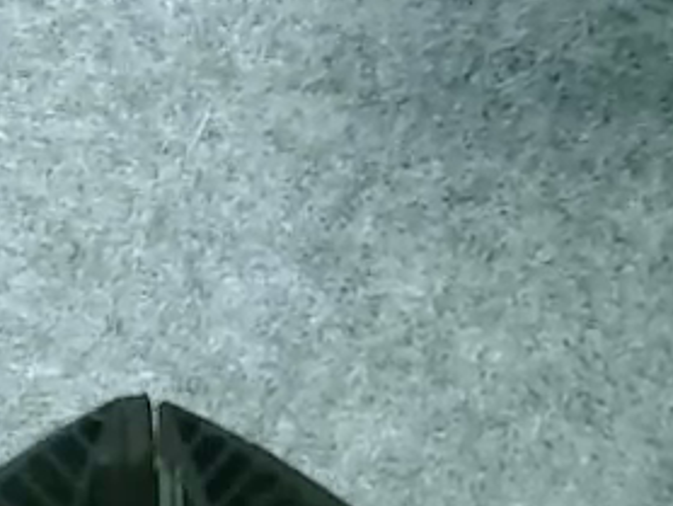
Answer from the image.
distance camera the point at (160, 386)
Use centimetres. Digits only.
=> 21.2
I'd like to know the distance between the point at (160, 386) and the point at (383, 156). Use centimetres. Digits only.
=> 6.2
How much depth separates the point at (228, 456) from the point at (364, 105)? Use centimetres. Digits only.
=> 7.8
